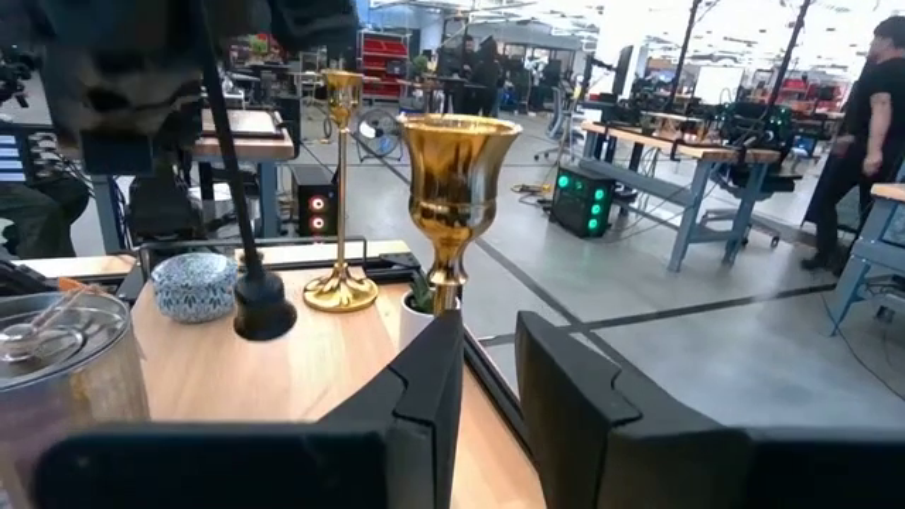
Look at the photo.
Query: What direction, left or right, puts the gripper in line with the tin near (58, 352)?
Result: Left.
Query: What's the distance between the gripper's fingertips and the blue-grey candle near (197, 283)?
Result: 31.1 centimetres.
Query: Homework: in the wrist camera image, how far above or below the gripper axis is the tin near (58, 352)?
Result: 4.5 centimetres down.
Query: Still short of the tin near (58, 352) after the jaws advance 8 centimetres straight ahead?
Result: Nope.
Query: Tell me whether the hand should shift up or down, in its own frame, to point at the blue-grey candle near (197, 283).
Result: Down.
